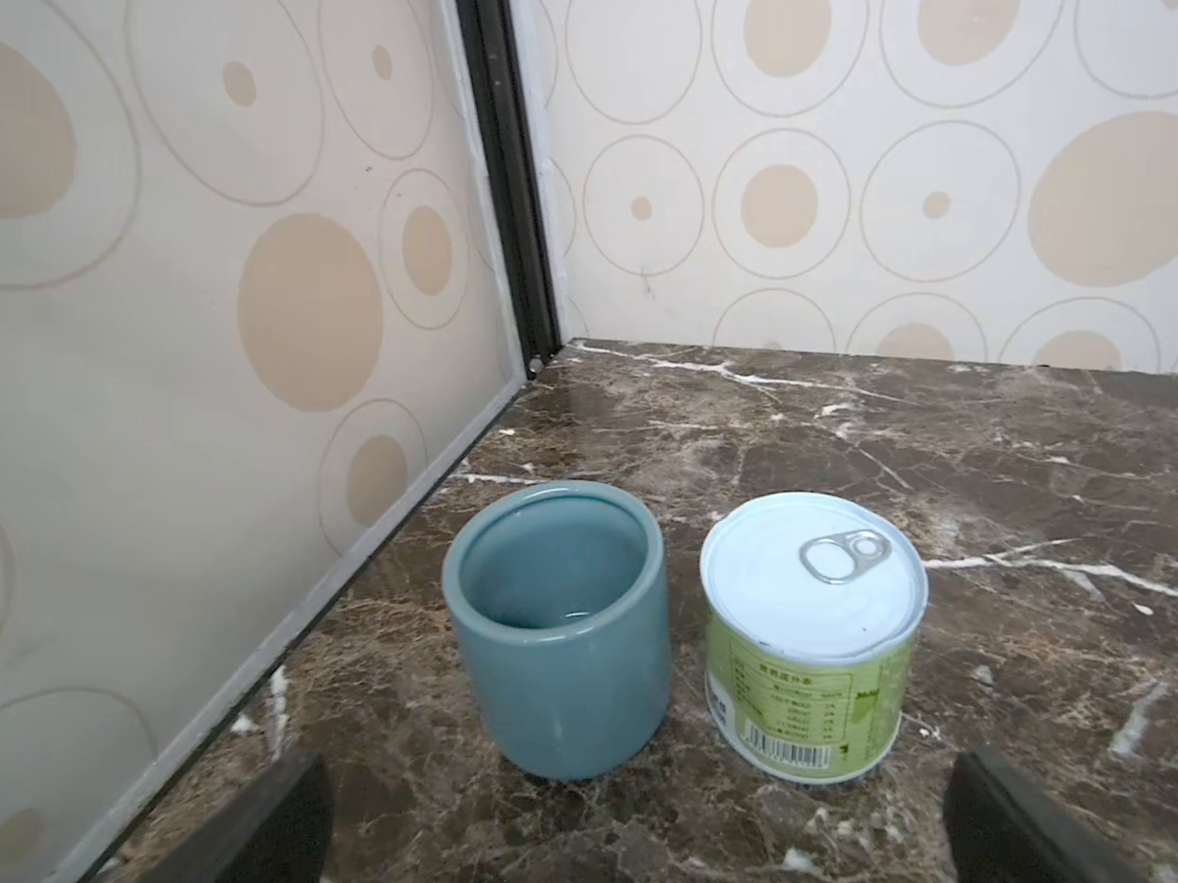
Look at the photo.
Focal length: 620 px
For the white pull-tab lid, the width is 2.9 in.
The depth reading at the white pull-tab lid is 7.5 in.
